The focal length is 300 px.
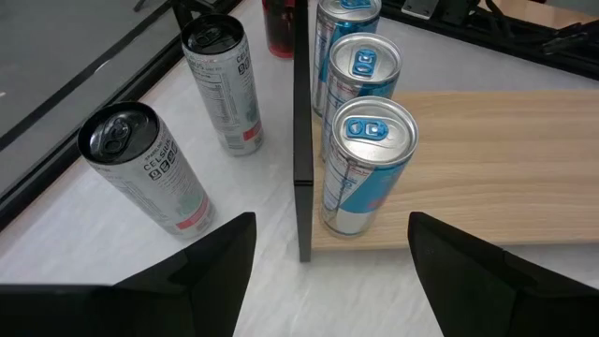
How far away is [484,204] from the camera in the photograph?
300 mm

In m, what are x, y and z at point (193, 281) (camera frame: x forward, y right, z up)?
(0.060, -0.022, -0.022)

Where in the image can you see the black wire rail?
(301, 140)

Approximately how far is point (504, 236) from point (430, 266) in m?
0.25

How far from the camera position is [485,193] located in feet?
1.00

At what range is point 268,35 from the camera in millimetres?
442

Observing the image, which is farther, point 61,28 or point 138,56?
point 61,28

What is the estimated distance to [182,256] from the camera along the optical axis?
0.07 m

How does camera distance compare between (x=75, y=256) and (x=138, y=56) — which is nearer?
(x=75, y=256)

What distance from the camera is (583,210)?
29.8cm

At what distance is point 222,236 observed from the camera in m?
0.08

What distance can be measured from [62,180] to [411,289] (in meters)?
0.42

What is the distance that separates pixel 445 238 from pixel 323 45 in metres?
0.22

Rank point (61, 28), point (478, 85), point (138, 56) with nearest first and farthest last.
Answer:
point (478, 85) < point (138, 56) < point (61, 28)

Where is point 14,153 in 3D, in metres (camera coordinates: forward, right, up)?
(1.336, -1.283, 0.077)

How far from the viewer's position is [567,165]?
0.32 meters

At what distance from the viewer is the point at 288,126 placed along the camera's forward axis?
40.4 centimetres

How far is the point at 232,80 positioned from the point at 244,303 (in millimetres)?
213
